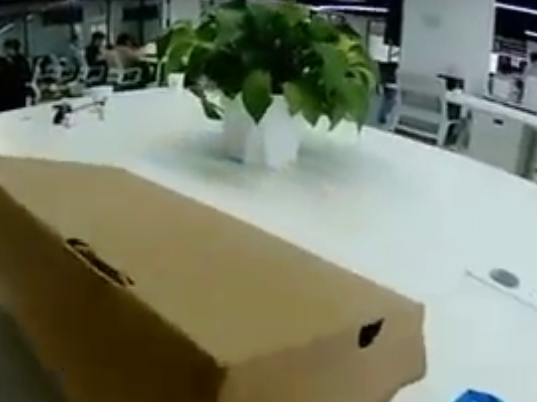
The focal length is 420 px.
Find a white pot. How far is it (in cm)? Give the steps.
Pixel: (267, 144)
Opposite edges: (223, 132), (303, 132)
Size in the image = 303 - 223 = 80 px
Actual size ≈ 14.1 cm
Distance = focal length × actual size / size in the image = 420 × 14.1 / 80 = 74.0 cm
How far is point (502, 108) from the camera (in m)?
2.55
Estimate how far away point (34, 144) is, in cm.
88.3
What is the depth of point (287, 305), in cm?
12.6
